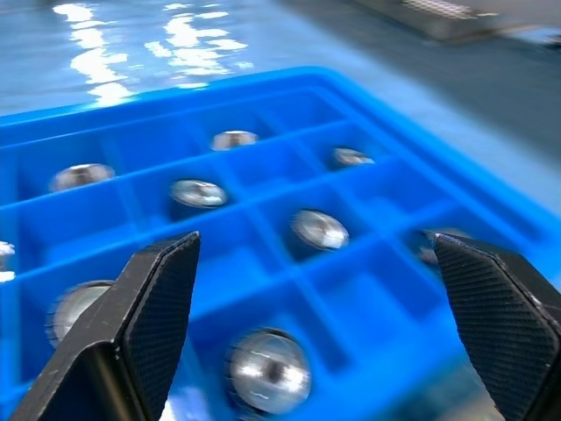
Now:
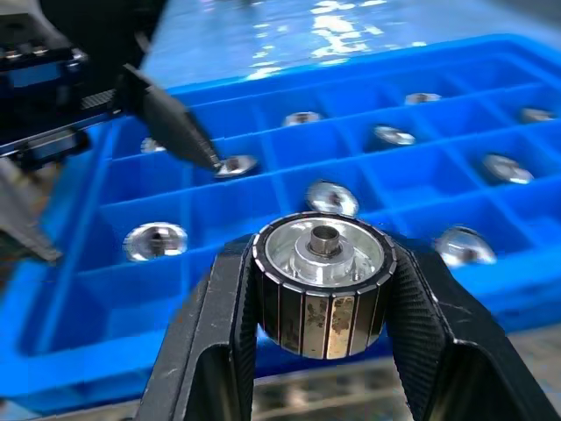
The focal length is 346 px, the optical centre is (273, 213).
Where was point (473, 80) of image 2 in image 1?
[289, 116]
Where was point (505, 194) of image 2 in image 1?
[313, 270]
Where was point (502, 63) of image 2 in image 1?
[314, 99]
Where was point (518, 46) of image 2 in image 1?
[326, 82]
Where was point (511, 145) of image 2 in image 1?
[323, 197]
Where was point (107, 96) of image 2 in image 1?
out of view
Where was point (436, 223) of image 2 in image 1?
[240, 318]
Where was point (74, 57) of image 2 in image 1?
out of view
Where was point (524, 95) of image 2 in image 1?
[335, 135]
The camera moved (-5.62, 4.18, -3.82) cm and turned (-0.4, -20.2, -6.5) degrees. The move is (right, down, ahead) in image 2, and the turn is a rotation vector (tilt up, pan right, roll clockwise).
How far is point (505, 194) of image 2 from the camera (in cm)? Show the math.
Same point in image 1: (313, 270)
Lens distortion: small
With the camera's turn undone = (313, 270) rotated by (0.4, 20.2, 6.5) degrees = (440, 286)
Shift in y = 286 − 194 = 92 px
Pixels from centre = 286 − 213 = 73 px
Depth = (focal length × move down − pixels from centre × move ahead) / shift = (346 × 4.18 − 73 × (-3.82)) / 92 = (1446.28 − (-278.86)) / 92 = 1725.14 / 92 = 18.8 cm
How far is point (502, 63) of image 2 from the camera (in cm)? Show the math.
Same point in image 1: (314, 99)
Lens distortion: too large to triangulate
Estimated depth ≈ 28.1 cm
